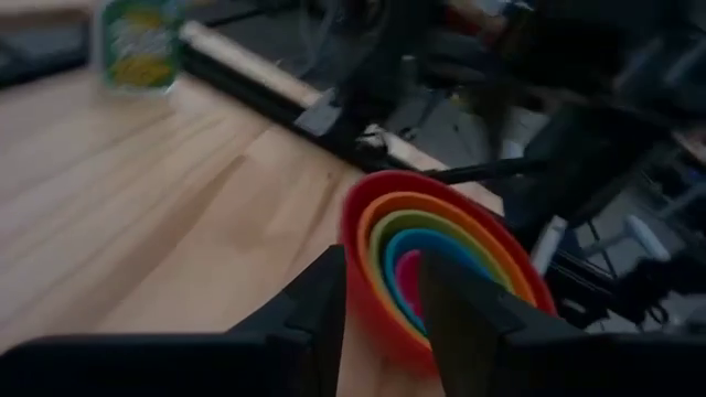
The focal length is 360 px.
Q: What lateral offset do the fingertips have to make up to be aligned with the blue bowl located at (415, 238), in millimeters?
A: right 61
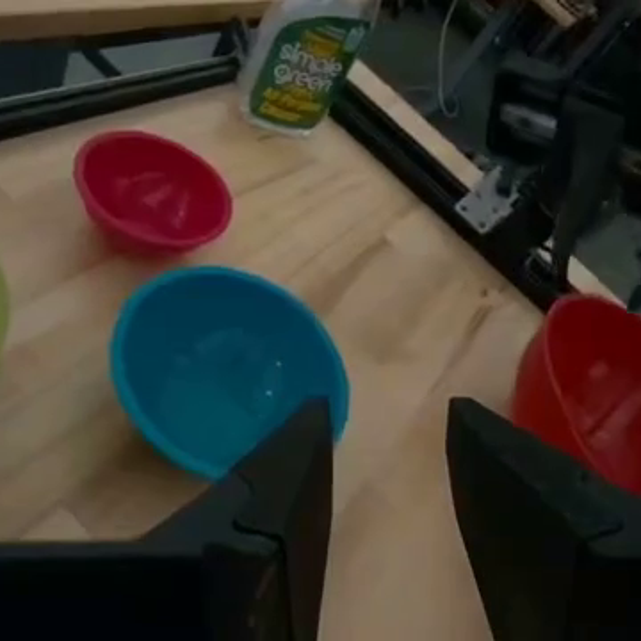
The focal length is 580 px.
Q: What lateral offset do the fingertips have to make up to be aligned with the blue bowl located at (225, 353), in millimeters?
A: left 98
